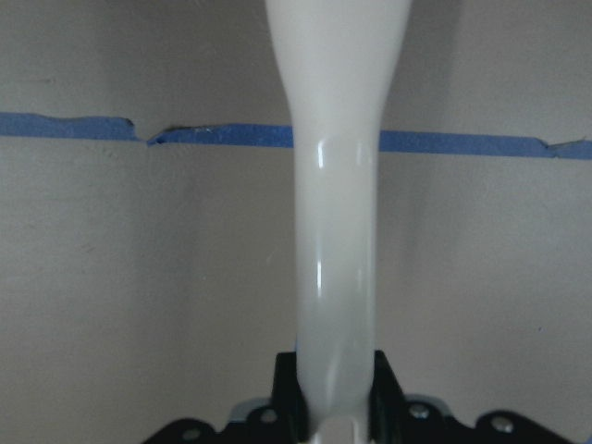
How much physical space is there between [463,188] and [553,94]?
5.7cm

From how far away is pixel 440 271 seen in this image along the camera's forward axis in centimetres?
23.6

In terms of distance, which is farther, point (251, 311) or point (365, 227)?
point (251, 311)

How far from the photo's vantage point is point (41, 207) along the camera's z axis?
194mm

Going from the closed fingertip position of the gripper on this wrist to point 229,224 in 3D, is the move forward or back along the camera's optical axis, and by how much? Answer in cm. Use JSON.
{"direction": "forward", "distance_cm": 4.8}

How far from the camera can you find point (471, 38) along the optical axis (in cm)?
18.0

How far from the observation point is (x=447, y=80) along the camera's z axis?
0.187 metres

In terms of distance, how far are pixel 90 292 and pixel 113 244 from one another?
32mm

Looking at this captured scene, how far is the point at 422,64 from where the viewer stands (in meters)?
0.183

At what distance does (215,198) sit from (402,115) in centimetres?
9.4

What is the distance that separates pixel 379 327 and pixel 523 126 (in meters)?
0.131

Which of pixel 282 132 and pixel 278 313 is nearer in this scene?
pixel 282 132

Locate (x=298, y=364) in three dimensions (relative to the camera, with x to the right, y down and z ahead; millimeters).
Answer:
(0, 41, 126)

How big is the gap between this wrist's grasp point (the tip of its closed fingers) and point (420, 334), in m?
0.114

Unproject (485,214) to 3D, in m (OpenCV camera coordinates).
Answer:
(0.097, -0.005, 0.222)

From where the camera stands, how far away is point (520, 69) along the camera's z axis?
188 millimetres

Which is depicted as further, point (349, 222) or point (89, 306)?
point (89, 306)

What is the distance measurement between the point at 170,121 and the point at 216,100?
0.072 feet

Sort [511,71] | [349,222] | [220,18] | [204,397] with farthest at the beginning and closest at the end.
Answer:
[204,397], [511,71], [220,18], [349,222]

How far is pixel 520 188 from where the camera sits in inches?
8.52

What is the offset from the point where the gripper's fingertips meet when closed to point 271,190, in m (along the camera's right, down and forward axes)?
(-0.024, -0.074, 0.042)

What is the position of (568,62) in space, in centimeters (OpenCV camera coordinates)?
(12.0, -7.1, 18.9)

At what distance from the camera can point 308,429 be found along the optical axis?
0.413ft

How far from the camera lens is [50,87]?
171 mm

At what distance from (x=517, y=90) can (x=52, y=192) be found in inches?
8.40

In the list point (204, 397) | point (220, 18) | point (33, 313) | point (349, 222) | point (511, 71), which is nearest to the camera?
point (349, 222)

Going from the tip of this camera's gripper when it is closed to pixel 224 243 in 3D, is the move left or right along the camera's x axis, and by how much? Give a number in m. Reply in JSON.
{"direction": "left", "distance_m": 0.048}
